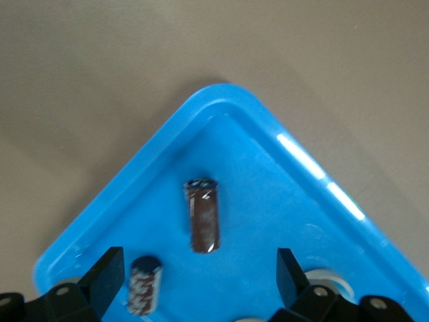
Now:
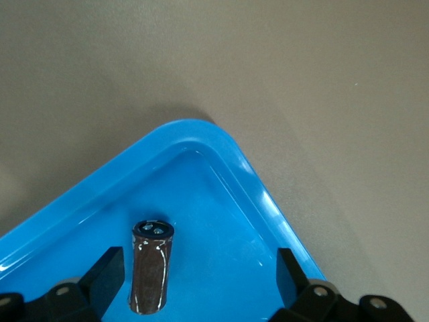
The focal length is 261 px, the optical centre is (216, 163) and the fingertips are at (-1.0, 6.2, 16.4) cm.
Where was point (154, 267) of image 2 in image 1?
[206, 212]
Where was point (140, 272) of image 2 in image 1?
[196, 218]
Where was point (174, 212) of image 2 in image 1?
[215, 168]
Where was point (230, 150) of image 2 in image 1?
[254, 105]
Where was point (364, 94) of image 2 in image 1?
[366, 34]
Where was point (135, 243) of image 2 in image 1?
[188, 195]
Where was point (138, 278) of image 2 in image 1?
[195, 223]
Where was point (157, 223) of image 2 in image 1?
[202, 179]
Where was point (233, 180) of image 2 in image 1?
[260, 130]
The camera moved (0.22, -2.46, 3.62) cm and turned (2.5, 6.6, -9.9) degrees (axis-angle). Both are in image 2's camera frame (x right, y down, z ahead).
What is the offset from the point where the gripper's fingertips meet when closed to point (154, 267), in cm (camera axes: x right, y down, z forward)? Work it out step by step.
Match in image 1: (206, 212)
Lens distortion: small
Without the rotation = (206, 212) rotated by (-2.5, -6.6, 9.9) degrees = (166, 219)
Parallax in y = 219 − 267 = -48 px
Pixels from centre = 219 − 163 = 56 px
Depth = (focal length × move down − pixels from centre × move ahead) / parallax = (261 × (-2.46) − 56 × 3.62) / (-48) = (-642.06 − 202.72) / (-48) = -844.78 / (-48) = 17.6 cm
Right of the camera = (x − centre x) × depth / focal length = (154 − 216) × 17.6 / 261 = -4.2 cm
Down from the camera = (y − centre y) × depth / focal length = (267 − 163) × 17.6 / 261 = 7.0 cm
Offset = (right, down, depth) − fingertips = (-4.2, 7.0, 17.6) − (-1.0, 6.2, 16.4) = (-3.2, 0.8, 1.2) cm
Between the fingers? maybe
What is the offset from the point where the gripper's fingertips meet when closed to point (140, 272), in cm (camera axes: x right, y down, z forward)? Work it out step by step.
Match in image 1: (196, 218)
Lens distortion: small
Without the rotation = (196, 218) rotated by (-2.5, -6.6, 9.9) degrees = (155, 224)
Parallax in y = 224 − 272 = -48 px
Pixels from centre = 224 − 163 = 61 px
Depth = (focal length × move down − pixels from centre × move ahead) / parallax = (261 × (-2.46) − 61 × 3.62) / (-48) = (-642.06 − 220.82) / (-48) = -862.88 / (-48) = 18.0 cm
Right of the camera = (x − centre x) × depth / focal length = (140 − 216) × 18.0 / 261 = -5.2 cm
Down from the camera = (y − centre y) × depth / focal length = (272 − 163) × 18.0 / 261 = 7.5 cm
Offset = (right, down, depth) − fingertips = (-5.2, 7.5, 18.0) − (-1.0, 6.2, 16.4) = (-4.2, 1.3, 1.6) cm
Between the fingers? maybe
